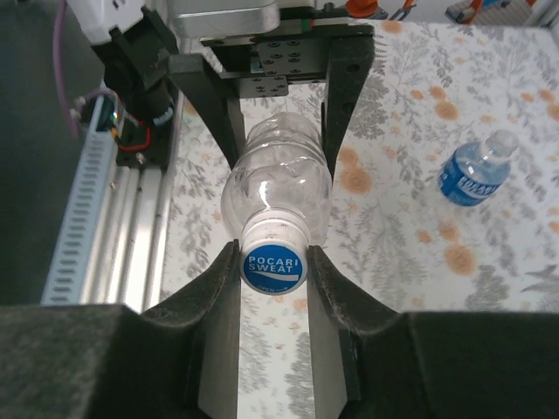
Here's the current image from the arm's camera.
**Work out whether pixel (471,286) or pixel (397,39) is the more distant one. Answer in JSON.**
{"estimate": "pixel (397,39)"}

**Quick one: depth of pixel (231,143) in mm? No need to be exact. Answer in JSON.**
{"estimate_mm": 230}

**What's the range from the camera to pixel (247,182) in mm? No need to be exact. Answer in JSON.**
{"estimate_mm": 179}

